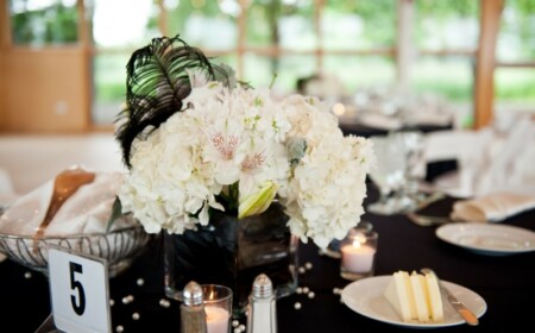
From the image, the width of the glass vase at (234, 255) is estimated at 0.13 m.
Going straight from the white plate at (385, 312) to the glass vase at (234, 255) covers 0.21 m.
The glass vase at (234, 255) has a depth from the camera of 1.30 m.
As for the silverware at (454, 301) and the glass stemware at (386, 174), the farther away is the glass stemware.
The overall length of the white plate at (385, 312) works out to 0.19 m.
